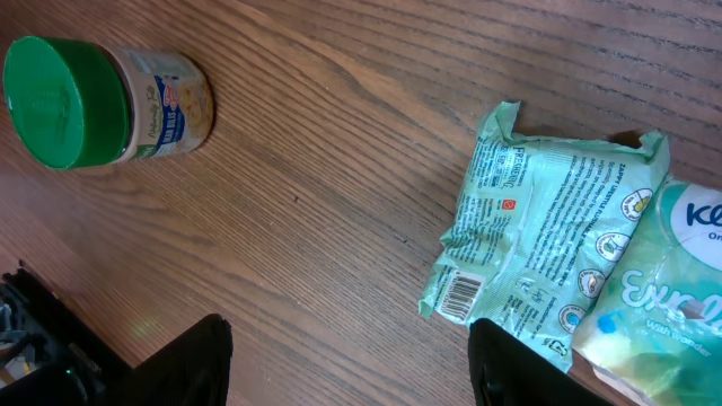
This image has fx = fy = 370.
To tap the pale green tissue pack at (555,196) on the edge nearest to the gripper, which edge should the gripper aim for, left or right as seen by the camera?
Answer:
left
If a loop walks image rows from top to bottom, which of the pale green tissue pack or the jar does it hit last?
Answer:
the pale green tissue pack
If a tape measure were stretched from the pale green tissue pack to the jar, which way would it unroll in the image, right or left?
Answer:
left
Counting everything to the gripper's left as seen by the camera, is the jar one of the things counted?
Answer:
yes
